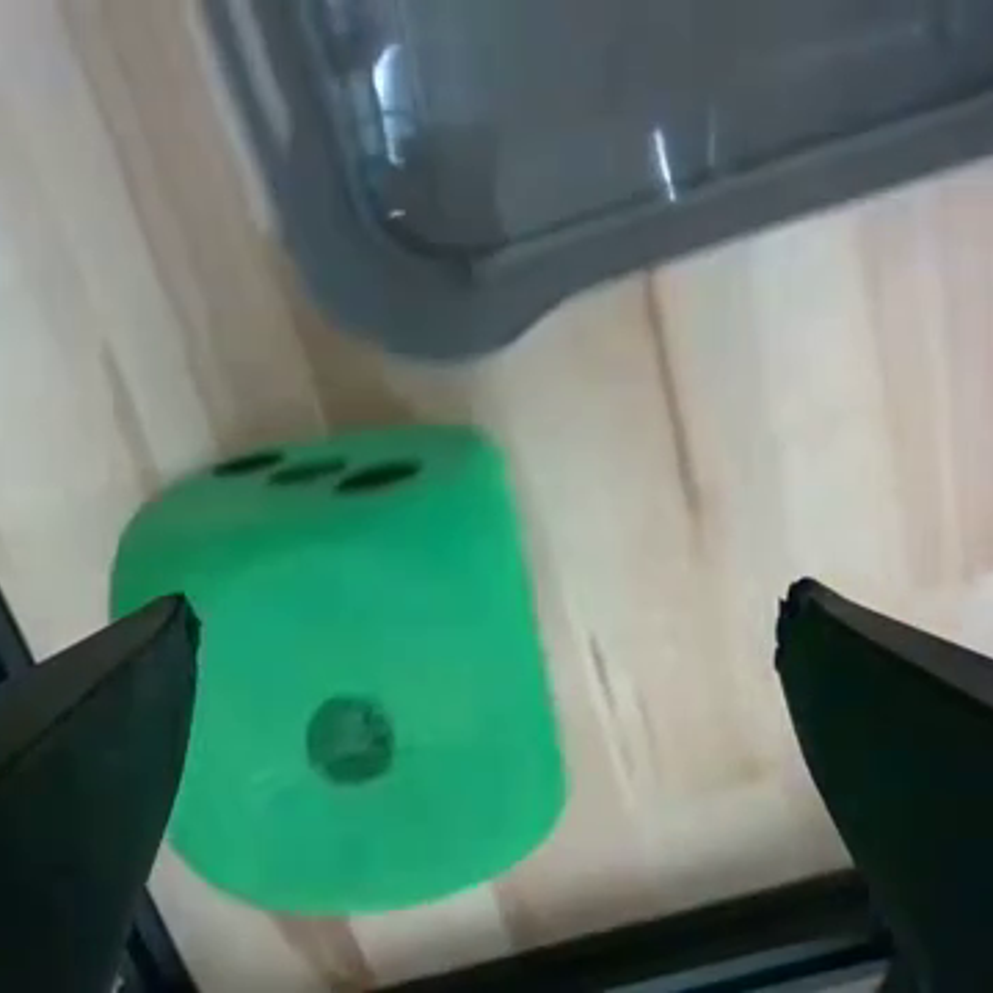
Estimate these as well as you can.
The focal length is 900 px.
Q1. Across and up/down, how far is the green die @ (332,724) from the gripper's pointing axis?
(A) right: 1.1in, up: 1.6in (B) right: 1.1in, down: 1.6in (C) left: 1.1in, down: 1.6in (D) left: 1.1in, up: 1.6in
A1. C

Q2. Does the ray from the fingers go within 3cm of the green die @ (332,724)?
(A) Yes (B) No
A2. B

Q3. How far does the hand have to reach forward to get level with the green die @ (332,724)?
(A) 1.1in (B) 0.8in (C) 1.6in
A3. C

